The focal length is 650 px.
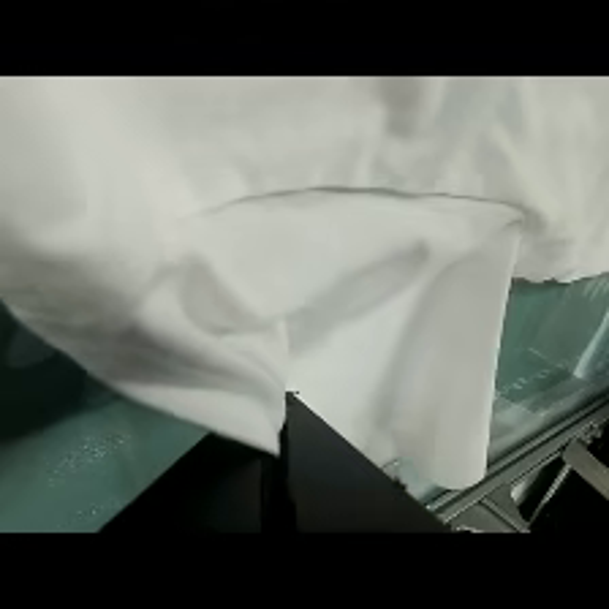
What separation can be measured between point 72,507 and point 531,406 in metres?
0.328

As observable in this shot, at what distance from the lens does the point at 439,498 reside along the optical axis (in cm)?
38.1

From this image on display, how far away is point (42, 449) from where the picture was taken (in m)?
0.144

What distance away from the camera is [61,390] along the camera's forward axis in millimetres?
138

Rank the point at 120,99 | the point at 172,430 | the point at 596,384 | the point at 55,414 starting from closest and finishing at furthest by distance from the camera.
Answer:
1. the point at 120,99
2. the point at 55,414
3. the point at 172,430
4. the point at 596,384

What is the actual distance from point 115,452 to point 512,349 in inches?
9.06

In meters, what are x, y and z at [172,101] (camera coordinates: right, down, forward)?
(-0.021, -0.040, 0.123)

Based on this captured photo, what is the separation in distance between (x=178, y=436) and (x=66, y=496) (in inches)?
1.25

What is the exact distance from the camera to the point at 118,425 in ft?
0.514

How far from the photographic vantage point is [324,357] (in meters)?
0.208

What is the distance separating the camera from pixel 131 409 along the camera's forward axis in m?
0.156

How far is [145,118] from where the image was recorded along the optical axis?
0.398 ft

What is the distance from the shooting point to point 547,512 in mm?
601

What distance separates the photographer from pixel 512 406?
38.3cm

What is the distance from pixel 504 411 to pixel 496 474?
3.16 inches

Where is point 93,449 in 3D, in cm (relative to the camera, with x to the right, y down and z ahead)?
(-4.5, 3.2, 15.5)

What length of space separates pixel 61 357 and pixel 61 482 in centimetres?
3.6

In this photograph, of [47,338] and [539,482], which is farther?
[539,482]

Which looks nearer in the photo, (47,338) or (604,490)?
(47,338)

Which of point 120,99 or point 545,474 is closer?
point 120,99

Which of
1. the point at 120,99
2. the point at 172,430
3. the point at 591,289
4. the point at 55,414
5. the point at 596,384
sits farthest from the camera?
the point at 596,384

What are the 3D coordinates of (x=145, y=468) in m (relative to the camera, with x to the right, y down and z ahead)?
(-0.037, 0.041, 0.172)

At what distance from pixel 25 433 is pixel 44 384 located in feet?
0.041
